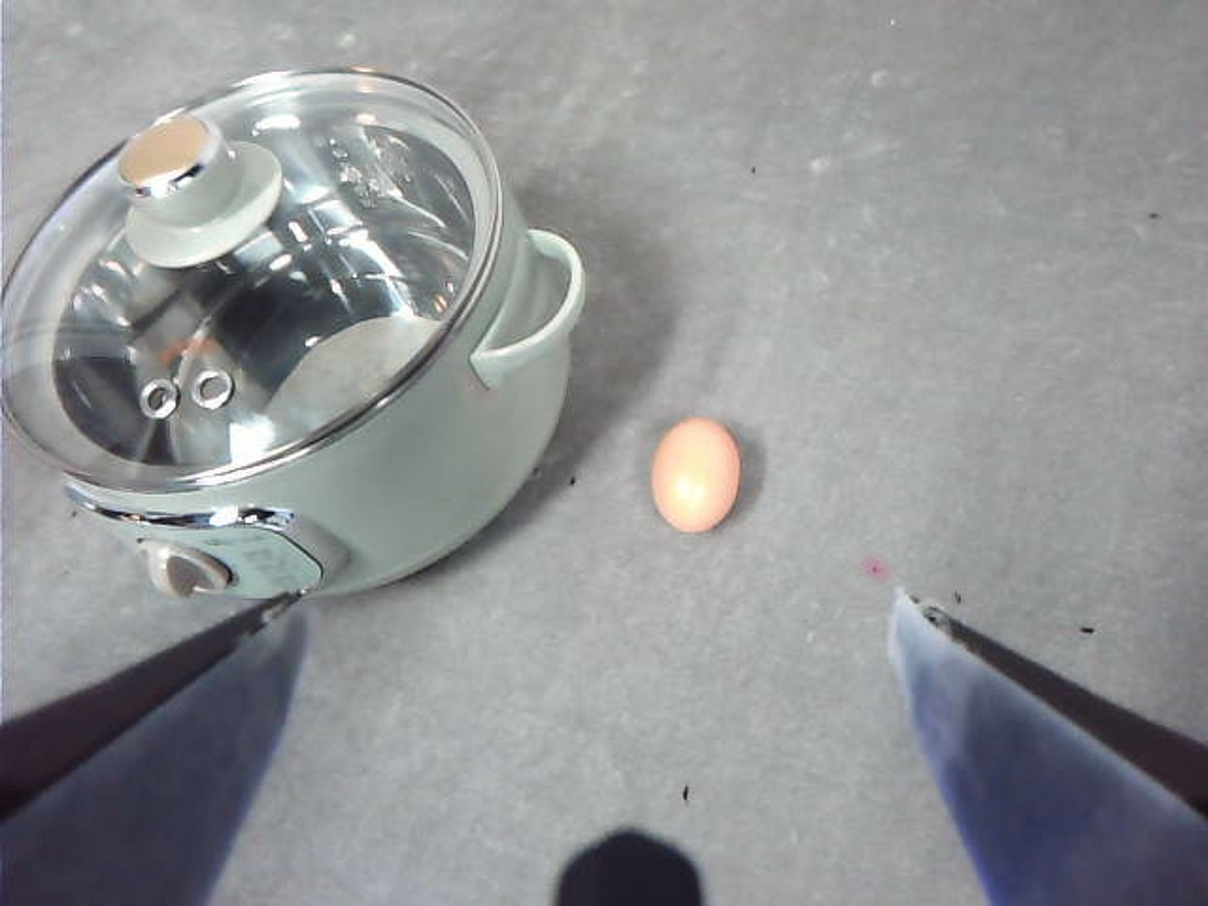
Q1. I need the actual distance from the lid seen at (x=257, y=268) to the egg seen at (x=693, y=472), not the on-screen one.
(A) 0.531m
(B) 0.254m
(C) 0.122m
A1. (B) 0.254m

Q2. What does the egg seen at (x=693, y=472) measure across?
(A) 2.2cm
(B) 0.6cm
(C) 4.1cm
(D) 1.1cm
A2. (C) 4.1cm

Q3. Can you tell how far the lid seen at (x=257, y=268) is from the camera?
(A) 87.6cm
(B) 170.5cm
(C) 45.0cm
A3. (C) 45.0cm

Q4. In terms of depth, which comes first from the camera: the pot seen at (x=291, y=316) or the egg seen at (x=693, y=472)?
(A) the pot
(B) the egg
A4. (B) the egg

